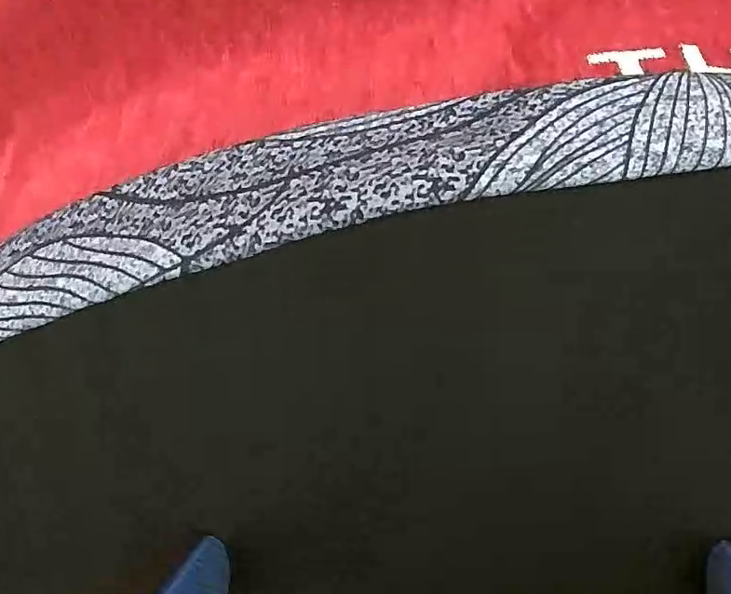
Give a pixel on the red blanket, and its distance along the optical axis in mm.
(180, 14), 203 mm
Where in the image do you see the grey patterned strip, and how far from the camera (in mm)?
(366, 163), 151 mm
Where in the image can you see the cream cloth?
no cream cloth in view
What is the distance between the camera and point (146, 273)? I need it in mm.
~155 mm
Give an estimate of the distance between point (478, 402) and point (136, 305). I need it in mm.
~96 mm
